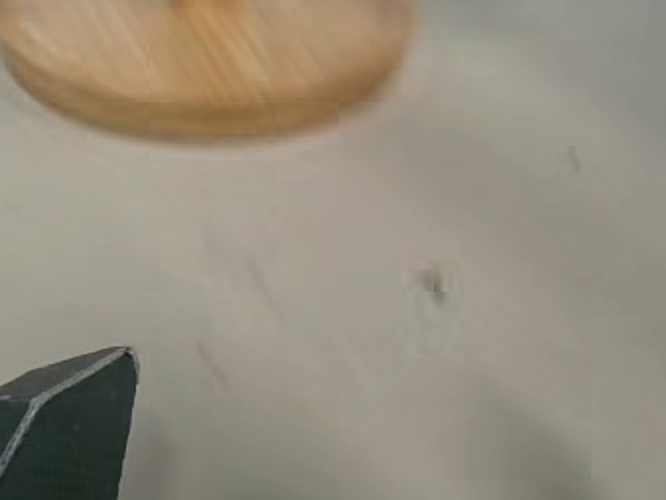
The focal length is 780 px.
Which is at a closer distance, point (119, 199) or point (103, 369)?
point (103, 369)

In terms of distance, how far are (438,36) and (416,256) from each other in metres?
0.10

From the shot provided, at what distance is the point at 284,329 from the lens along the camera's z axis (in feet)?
0.52

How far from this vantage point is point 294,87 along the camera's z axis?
21.2 centimetres

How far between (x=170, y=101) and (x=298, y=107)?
0.03 m

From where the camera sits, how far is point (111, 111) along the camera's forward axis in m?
0.21

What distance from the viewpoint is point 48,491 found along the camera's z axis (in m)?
0.07

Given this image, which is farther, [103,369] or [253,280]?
[253,280]

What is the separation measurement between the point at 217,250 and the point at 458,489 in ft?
0.25

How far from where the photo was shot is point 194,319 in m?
0.16

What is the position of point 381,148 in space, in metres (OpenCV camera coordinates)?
(0.013, -0.026, 0.208)

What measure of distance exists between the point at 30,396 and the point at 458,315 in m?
0.10

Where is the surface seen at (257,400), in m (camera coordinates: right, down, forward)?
(-0.014, 0.028, 0.143)

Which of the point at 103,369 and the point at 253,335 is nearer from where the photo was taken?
the point at 103,369

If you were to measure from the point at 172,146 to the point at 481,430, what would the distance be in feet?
0.36

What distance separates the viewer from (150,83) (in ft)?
0.68

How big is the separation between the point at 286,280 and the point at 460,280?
0.125ft

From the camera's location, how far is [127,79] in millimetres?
209

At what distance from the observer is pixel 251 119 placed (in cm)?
20.8

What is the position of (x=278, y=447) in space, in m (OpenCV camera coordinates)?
(-0.010, 0.035, 0.136)

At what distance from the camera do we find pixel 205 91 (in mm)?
208
